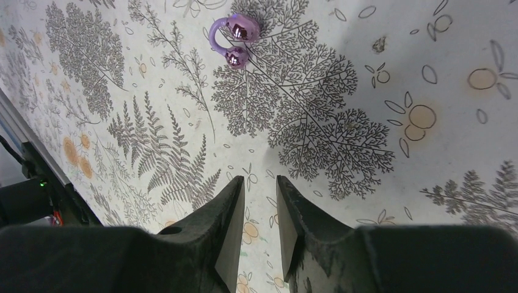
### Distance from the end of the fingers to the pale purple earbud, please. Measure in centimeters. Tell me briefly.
8.9 cm away.

